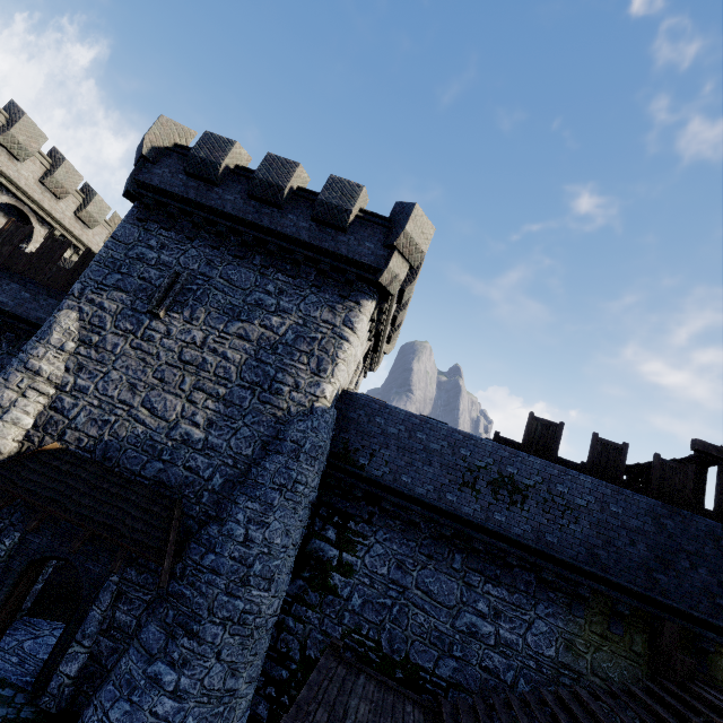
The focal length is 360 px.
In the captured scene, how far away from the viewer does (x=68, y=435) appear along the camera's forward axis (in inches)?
431

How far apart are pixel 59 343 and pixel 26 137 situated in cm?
1329

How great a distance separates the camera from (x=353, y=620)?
432 inches

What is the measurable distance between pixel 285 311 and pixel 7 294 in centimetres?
1278

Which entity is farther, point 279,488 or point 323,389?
point 323,389

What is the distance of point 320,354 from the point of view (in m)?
11.9

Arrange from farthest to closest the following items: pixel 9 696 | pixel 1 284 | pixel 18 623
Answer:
pixel 1 284 > pixel 18 623 > pixel 9 696

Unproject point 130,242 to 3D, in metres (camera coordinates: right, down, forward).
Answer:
(-8.32, -4.29, 13.02)

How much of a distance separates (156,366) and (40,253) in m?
9.64

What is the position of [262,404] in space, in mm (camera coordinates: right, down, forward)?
(-3110, 1369, 11375)

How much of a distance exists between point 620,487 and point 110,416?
16307 mm

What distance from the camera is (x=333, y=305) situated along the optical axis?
41.0 ft

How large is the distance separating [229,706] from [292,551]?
3.56 metres

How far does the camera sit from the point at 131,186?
1322 centimetres

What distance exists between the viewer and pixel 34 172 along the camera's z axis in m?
18.7

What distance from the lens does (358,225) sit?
1293 cm

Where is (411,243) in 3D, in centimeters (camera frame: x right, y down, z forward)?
(176, -412, 1262)

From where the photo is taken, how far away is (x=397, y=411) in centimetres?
1262

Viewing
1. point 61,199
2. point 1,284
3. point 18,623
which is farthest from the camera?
point 61,199

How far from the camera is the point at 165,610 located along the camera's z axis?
9344 mm

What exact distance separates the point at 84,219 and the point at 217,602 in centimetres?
2344

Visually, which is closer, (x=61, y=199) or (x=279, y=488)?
(x=279, y=488)
